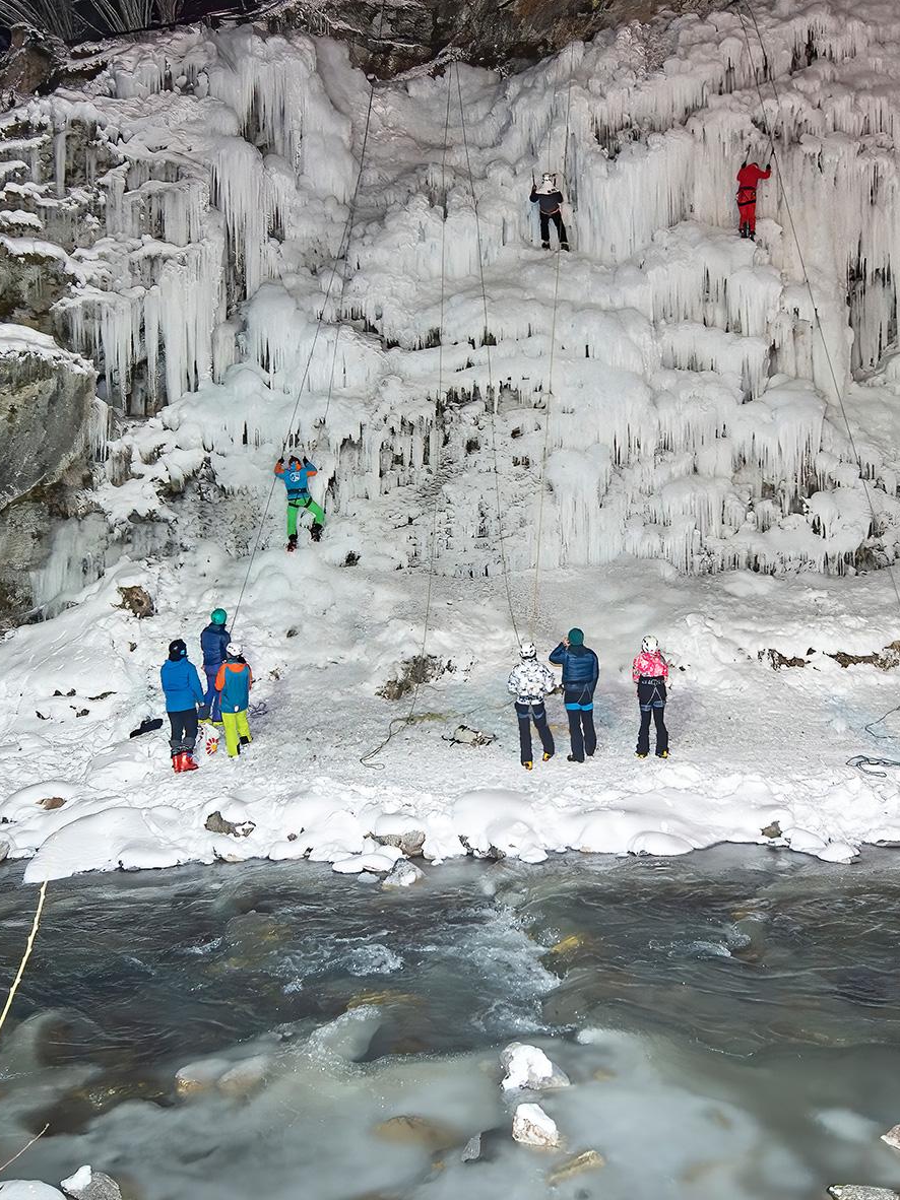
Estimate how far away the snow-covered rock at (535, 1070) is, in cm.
612.5
